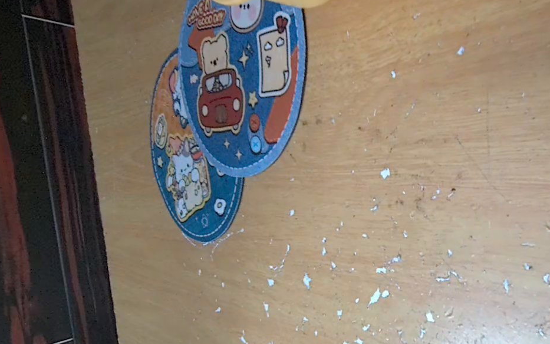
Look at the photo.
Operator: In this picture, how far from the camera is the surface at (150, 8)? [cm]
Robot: 49.6cm
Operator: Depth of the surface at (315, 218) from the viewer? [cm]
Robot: 30.5cm
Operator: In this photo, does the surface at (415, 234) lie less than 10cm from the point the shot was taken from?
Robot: No
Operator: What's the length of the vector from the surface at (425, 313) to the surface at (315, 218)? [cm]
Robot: 11.1cm
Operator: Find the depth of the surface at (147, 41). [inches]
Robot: 19.9in
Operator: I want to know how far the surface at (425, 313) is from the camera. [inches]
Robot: 8.9in
